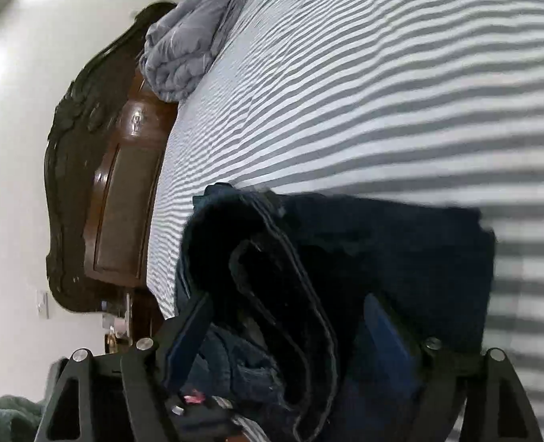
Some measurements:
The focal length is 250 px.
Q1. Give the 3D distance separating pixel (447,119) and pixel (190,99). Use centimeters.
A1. ~117.5 cm

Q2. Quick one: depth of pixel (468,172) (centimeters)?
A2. I'd say 12.1 cm.

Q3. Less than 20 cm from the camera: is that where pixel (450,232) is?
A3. Yes

